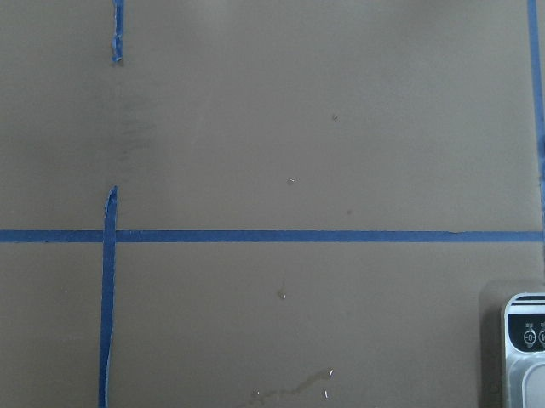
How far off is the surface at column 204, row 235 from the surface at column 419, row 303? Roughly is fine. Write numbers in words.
Two hundred one millimetres.
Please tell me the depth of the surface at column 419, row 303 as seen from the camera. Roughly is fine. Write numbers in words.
Three hundred fifty-seven millimetres.
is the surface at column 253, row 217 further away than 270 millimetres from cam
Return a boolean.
True
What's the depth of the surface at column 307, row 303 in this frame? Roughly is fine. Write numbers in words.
Three hundred forty-four millimetres.
